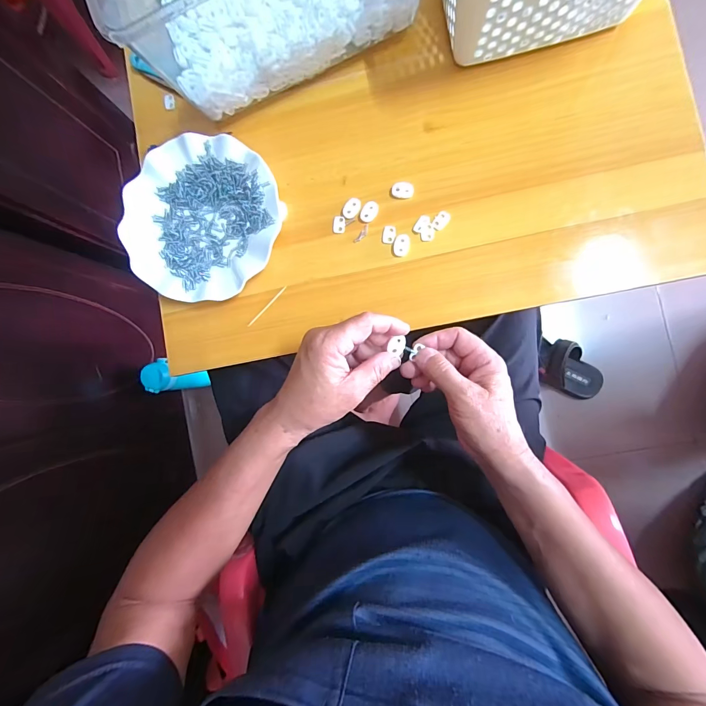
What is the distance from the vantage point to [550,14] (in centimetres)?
31.7

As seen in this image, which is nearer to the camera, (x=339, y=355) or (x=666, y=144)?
(x=339, y=355)

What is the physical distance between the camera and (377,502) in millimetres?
403

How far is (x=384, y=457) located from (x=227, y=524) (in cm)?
19.6

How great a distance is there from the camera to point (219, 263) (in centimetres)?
39.7

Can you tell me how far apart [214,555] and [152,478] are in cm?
62.3

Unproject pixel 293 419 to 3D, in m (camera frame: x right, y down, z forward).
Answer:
(-0.051, 0.057, 0.300)

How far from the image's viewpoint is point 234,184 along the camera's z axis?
389mm

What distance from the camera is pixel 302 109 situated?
40.5 cm

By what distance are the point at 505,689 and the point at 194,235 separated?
0.477 meters

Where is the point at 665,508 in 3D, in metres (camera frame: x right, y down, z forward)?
(0.679, 0.337, 0.753)

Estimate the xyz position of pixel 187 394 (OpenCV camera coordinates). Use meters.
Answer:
(-0.439, 0.111, 0.921)

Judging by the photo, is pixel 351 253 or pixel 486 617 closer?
pixel 486 617

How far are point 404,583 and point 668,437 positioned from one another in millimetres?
840

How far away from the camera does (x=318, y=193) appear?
39.2 centimetres

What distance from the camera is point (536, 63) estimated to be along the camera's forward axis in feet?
1.196

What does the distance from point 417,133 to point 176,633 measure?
52.7 cm

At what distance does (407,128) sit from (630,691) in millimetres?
543

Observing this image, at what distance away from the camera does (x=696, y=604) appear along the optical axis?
2.158 feet

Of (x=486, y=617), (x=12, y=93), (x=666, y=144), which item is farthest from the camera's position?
(x=12, y=93)

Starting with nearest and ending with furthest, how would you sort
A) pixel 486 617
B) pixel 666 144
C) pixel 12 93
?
pixel 486 617 < pixel 666 144 < pixel 12 93

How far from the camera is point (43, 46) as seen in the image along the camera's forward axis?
2.154ft

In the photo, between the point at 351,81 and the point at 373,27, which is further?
the point at 351,81
